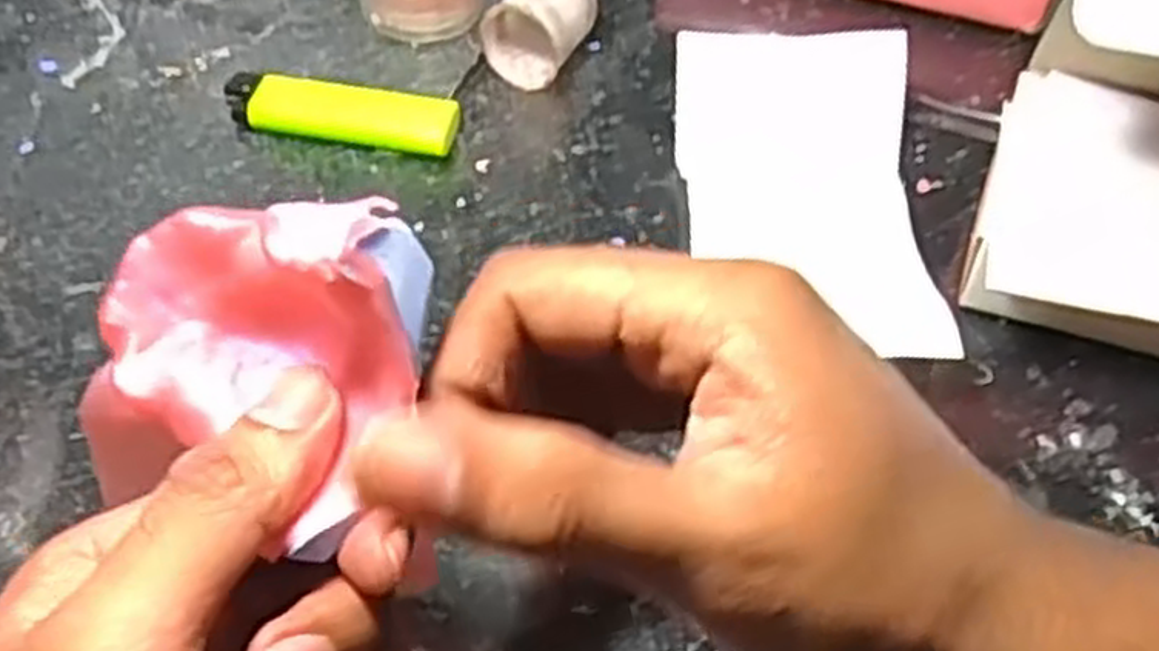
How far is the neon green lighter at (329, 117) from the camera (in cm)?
38.5
